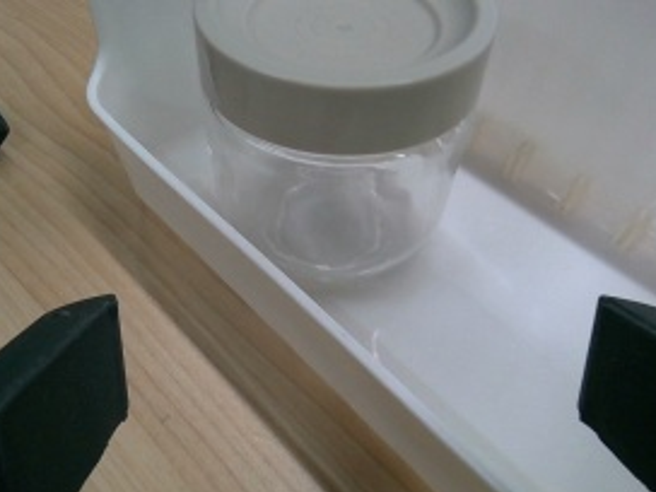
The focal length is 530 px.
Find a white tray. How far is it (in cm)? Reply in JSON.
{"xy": [447, 346], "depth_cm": 17.9}
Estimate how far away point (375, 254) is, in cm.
17.5
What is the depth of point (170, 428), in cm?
16.3
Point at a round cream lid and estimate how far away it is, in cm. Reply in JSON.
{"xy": [343, 78], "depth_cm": 11.6}
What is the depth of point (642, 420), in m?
0.081
